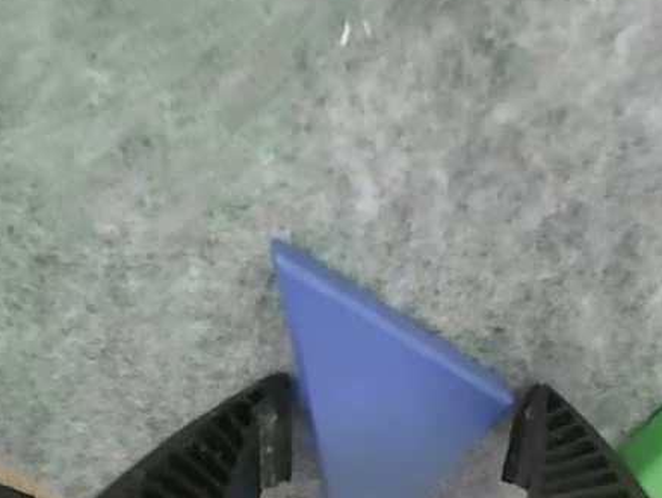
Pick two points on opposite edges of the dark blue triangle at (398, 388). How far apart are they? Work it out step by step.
True span: about 3.0 cm
Endpoints: (308, 409), (484, 369)
Apparent span = sqrt((484 - 308)^2 + (409 - 369)^2) = 180 px
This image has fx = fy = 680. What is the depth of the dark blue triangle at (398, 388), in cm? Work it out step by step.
Depth = focal length * true span / apparent span = 680 * 3.0 / 180 = 11.3 cm
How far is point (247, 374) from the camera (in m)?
0.116
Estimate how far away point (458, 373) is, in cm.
11.0
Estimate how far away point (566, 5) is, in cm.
9.3
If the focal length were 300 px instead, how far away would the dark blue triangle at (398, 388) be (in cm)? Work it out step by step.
Depth = focal length * true span / apparent span = 300 * 3.0 / 180 = 5.0 cm
